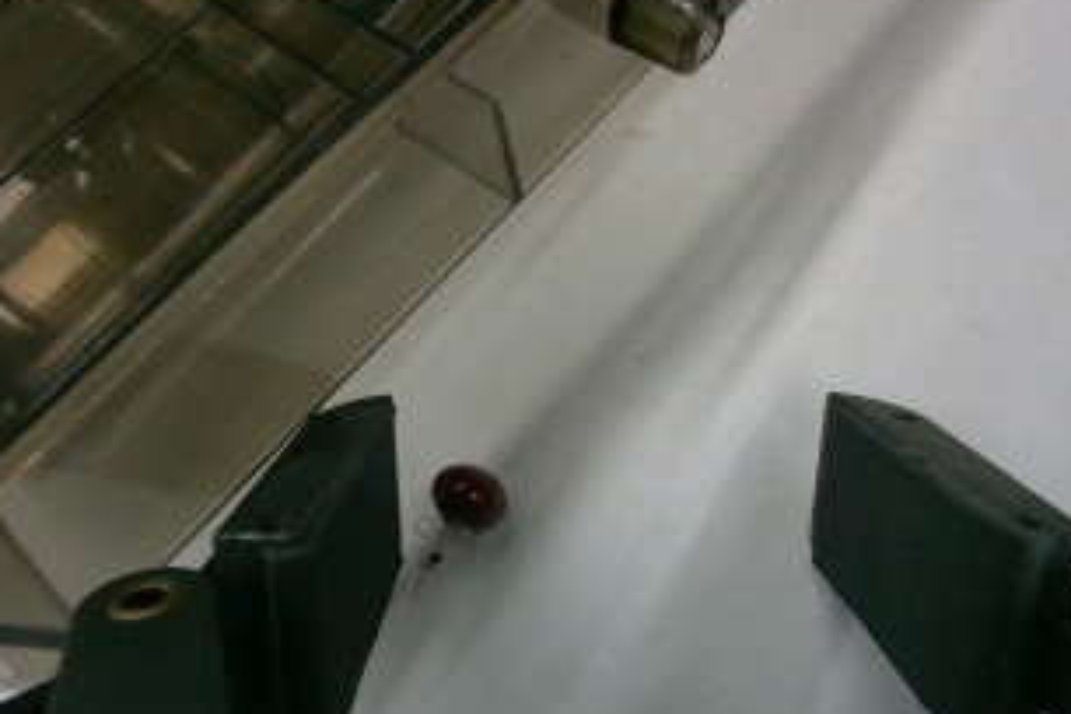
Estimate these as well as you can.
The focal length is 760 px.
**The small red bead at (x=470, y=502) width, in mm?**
11 mm

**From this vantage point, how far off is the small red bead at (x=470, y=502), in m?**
0.111 m

